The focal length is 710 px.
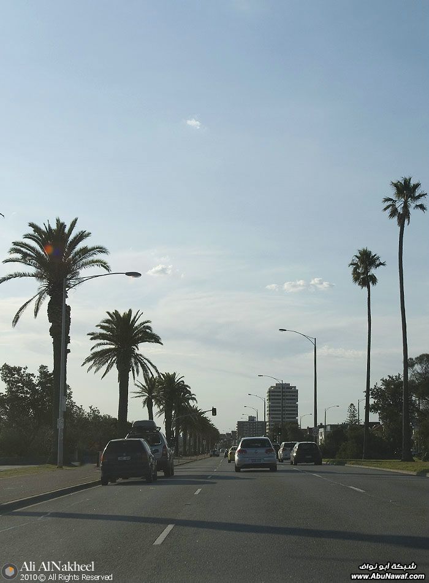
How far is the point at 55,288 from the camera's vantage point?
41000 millimetres

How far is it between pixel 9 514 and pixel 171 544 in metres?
5.95

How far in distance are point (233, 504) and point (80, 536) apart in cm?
558

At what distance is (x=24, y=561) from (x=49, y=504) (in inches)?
337

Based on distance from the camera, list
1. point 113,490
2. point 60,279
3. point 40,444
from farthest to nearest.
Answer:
point 40,444, point 60,279, point 113,490

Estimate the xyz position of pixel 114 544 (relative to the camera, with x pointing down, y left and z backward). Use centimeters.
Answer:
(385, 152, -1078)

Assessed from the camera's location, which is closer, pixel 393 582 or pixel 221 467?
pixel 393 582

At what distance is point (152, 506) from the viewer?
16.3m

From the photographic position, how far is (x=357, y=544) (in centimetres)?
1047

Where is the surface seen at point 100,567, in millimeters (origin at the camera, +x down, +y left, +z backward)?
(3520, 1460, -9055)

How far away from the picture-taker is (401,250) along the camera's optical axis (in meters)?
49.0

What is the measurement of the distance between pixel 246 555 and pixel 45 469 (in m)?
26.8

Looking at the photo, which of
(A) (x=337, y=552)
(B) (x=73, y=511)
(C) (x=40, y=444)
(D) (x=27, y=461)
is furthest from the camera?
(C) (x=40, y=444)

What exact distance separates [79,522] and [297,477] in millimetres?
14752

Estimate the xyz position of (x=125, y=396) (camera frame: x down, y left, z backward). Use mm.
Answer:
(7418, 6331, -50312)

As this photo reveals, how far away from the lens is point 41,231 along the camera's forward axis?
135ft

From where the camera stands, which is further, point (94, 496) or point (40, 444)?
point (40, 444)

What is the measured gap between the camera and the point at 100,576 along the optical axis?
8547 mm

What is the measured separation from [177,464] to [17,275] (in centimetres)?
2087

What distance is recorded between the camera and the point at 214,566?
9.08m

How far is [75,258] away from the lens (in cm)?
4144

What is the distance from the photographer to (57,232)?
136ft

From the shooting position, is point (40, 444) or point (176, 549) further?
point (40, 444)
